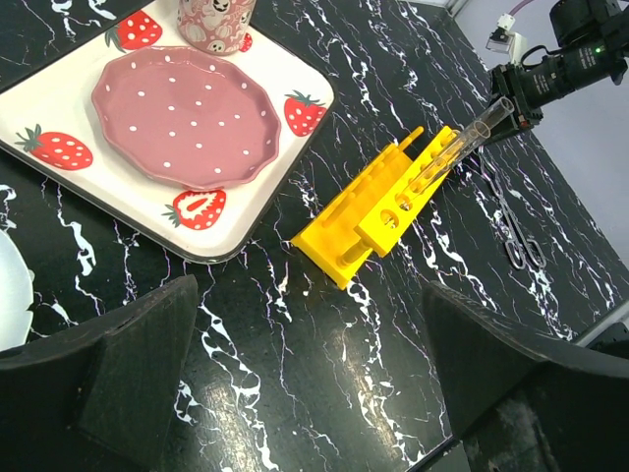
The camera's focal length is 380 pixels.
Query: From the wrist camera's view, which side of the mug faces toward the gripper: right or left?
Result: Right
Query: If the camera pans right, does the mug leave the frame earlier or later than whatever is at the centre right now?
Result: Earlier
